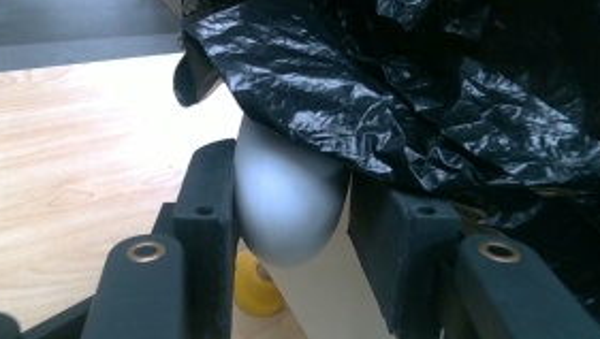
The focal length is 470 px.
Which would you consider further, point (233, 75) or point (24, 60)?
point (24, 60)

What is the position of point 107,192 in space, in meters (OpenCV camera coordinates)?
(-0.147, 0.018, 0.340)

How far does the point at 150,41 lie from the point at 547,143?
1798mm

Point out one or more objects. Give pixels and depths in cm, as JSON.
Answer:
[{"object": "side knob", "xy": [287, 195], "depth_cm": 8.8}]

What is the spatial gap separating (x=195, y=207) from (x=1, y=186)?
1.026 ft

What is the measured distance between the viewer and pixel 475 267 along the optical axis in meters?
0.067

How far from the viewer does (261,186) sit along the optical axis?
88 millimetres

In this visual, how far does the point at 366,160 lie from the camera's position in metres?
0.079

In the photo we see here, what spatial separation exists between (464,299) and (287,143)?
4.0 centimetres

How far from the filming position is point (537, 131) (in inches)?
3.13

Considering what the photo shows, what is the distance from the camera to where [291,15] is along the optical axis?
0.278ft

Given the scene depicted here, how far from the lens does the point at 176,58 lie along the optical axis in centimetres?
51.7

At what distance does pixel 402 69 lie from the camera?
86 mm

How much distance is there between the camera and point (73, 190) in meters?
0.331

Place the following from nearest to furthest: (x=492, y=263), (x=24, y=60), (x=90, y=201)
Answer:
(x=492, y=263)
(x=90, y=201)
(x=24, y=60)

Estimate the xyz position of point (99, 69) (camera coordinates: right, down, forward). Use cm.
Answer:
(-20.9, -10.5, 45.9)

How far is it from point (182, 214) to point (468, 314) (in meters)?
0.045
